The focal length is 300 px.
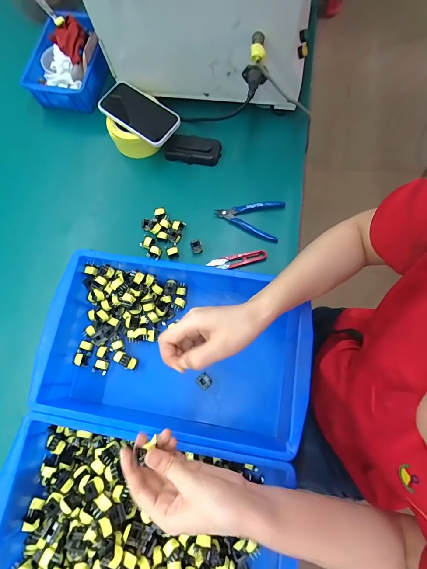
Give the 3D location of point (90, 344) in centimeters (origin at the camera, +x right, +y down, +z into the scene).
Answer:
(-19.6, 9.5, 48.2)

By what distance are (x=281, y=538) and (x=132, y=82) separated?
68.3 centimetres

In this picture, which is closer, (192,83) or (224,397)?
(224,397)

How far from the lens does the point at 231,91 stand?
1.729 ft

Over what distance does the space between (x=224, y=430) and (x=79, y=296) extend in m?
0.303

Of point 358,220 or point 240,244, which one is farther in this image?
point 240,244

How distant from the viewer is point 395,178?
52.55 inches

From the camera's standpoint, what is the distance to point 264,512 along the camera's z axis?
0.953ft

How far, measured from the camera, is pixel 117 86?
55.7cm

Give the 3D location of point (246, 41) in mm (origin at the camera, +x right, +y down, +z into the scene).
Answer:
(47, -339, 422)

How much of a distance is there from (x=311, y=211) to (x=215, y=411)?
4.162 ft

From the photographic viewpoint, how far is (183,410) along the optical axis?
0.463 metres

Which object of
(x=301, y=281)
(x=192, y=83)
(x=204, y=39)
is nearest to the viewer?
(x=301, y=281)

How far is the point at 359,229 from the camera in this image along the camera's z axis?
395mm

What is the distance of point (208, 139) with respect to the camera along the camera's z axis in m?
0.568

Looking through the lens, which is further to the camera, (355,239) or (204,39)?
(204,39)

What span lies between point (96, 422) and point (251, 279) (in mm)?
279

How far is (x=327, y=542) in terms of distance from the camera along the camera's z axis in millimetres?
302

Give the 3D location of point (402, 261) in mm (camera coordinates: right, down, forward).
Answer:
(207, -25, 332)

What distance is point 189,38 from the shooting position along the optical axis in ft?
1.493

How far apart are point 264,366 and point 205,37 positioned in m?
0.501

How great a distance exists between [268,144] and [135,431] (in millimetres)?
541

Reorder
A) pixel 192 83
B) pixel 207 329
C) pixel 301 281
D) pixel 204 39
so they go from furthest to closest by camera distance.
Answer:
1. pixel 192 83
2. pixel 204 39
3. pixel 301 281
4. pixel 207 329
